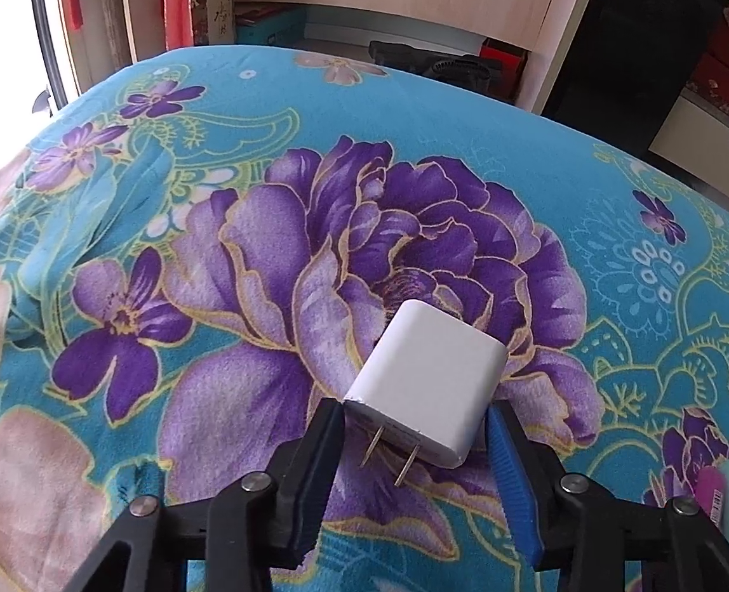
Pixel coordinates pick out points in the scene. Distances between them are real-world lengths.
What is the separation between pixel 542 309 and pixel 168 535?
0.533ft

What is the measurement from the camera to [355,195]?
0.190m

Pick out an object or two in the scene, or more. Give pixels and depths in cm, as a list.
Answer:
- white charger plug [435, 367]: 11.5 cm
- blue flowered cloth [531, 176]: 21.3 cm

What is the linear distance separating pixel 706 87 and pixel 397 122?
1.375 metres

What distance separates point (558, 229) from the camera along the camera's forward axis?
189 millimetres

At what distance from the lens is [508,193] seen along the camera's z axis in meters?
0.202

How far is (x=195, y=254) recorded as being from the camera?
16.1 cm

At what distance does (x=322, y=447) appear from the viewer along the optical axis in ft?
0.293

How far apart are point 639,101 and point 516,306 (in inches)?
44.76

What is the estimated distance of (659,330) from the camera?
15.7 centimetres

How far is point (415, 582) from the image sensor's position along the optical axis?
0.321ft

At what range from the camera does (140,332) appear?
0.450ft

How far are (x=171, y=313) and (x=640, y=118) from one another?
1264 millimetres

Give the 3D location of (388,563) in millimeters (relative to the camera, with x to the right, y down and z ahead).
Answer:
(5, 84, 102)

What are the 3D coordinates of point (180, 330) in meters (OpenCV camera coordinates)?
(-0.072, 0.013, 0.140)

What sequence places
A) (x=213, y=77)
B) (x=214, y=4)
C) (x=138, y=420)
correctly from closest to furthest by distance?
(x=138, y=420), (x=213, y=77), (x=214, y=4)

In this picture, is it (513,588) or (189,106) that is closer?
(513,588)

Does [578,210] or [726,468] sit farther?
[578,210]
